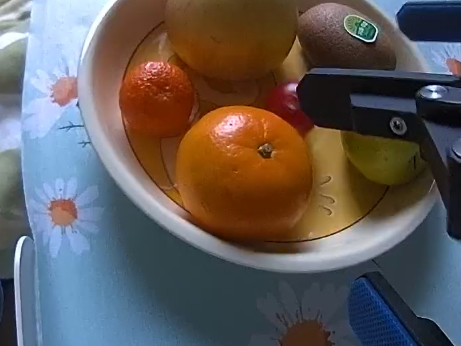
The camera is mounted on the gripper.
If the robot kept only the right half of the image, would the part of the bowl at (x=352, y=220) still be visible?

yes

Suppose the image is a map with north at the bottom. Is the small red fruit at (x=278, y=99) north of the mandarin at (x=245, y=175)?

no

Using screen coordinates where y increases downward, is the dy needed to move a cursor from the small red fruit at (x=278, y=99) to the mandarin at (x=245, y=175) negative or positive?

positive

